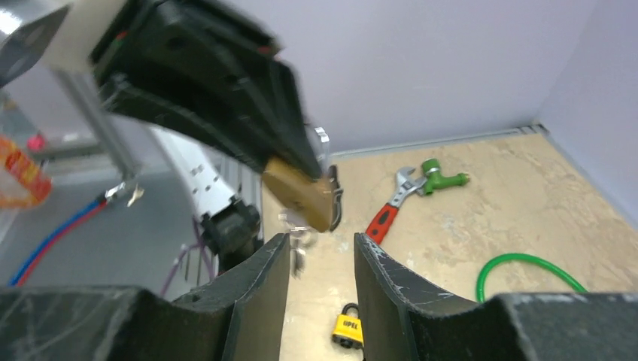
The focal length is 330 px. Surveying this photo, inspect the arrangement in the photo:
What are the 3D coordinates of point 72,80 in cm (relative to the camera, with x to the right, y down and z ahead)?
(-44.4, -18.5, 56.8)

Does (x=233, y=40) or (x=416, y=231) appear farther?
(x=416, y=231)

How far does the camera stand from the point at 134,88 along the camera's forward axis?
158 mm

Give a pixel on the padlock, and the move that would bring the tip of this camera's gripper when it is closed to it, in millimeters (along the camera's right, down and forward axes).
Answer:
(297, 193), offset (-14, -21, 46)

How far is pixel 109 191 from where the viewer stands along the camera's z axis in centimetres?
68.0

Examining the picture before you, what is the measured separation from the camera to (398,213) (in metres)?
0.661

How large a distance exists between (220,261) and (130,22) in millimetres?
473

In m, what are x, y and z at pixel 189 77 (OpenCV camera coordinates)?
(-0.071, -0.056, 0.170)

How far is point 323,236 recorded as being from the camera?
2.067 ft

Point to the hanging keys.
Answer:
(299, 243)

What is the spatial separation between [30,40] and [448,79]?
29.88 inches

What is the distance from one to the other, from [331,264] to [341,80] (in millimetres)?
386

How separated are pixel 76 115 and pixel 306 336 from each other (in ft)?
2.667

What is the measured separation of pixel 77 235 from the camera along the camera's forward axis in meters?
0.634

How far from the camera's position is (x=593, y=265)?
57.2cm

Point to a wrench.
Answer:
(391, 207)

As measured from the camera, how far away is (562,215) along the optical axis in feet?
2.121

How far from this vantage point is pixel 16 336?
0.030m

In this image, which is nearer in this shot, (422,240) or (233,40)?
(233,40)

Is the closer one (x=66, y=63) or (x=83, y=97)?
(x=66, y=63)
